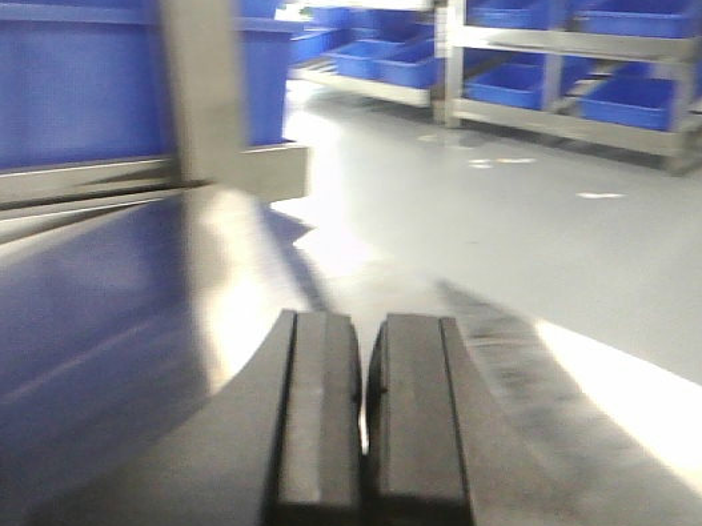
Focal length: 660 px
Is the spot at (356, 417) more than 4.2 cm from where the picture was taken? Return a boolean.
True
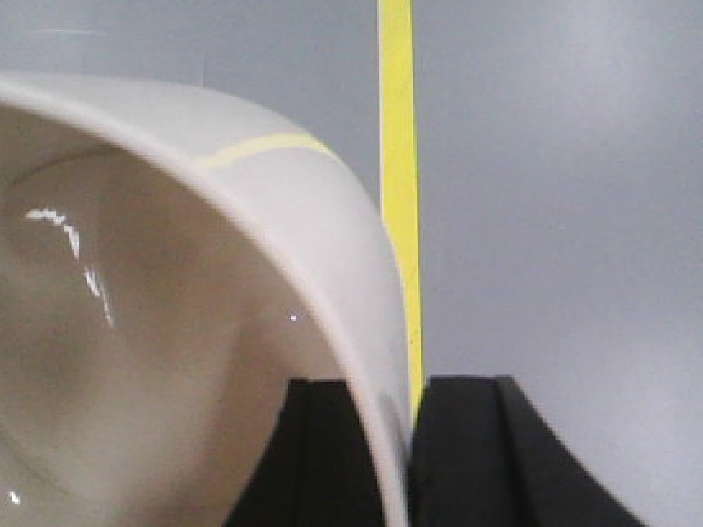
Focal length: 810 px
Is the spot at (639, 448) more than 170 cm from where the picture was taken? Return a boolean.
False
